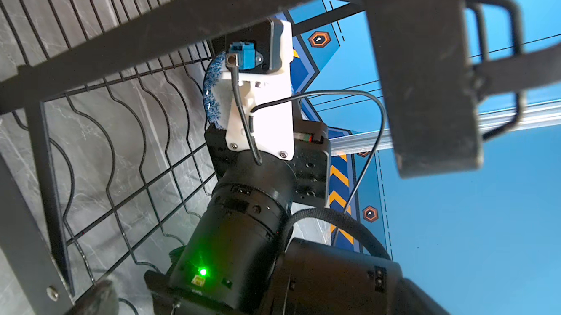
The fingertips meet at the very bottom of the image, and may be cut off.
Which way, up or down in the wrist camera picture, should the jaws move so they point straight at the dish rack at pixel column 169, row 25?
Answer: Head up to aim at the dish rack at pixel column 169, row 25.
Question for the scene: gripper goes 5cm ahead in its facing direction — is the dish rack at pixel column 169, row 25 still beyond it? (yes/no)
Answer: no
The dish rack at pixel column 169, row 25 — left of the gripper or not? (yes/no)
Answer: yes
